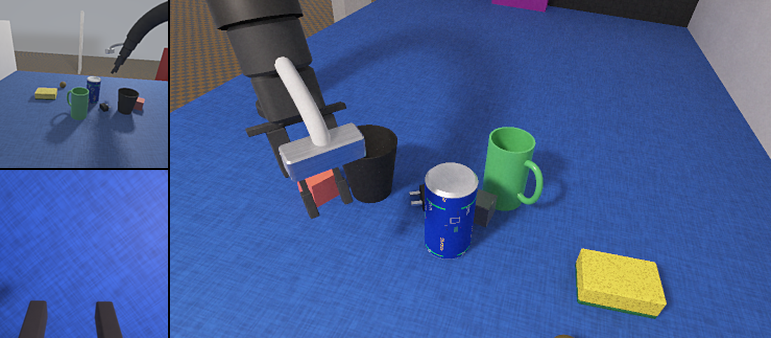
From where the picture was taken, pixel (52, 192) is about 20.8 centimeters away.
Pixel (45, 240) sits 21.4 centimeters from the camera.
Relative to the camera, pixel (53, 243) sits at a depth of 21.5 centimeters.
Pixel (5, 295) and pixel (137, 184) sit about 22.1 centimeters from each other.
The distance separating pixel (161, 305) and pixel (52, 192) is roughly 20.1 centimeters.
